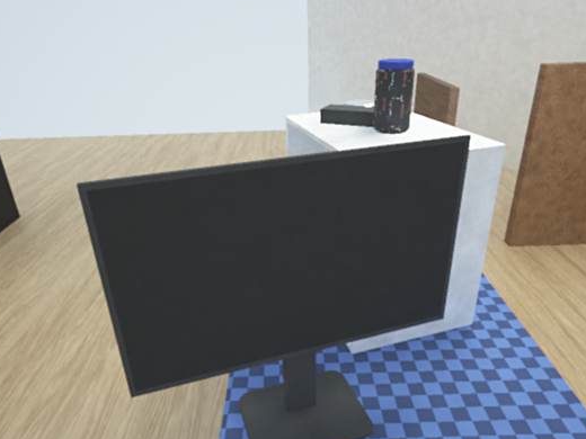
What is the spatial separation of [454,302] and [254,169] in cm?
64.0

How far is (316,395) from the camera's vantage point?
0.856 meters

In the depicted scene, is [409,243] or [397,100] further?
[397,100]

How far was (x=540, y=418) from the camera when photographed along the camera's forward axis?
80.7cm

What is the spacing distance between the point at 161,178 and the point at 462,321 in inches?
31.32

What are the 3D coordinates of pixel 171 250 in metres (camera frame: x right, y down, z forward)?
(-0.165, 0.042, 0.607)

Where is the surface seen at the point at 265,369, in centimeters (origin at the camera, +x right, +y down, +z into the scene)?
(-5.8, 31.9, 93.7)

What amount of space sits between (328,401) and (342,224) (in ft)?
1.234

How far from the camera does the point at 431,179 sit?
70.2 cm

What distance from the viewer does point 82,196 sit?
542 mm

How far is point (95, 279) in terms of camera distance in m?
2.466

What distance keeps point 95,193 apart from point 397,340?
0.728 metres

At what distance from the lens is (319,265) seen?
0.696 meters

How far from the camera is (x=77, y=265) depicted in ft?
8.602

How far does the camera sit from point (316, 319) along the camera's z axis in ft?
2.418

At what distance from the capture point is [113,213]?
1.843ft

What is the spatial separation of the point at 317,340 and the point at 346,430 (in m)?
0.178

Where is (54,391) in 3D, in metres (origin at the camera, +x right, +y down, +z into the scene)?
(-0.931, 0.672, 1.717)

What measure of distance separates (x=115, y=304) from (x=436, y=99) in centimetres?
222.4
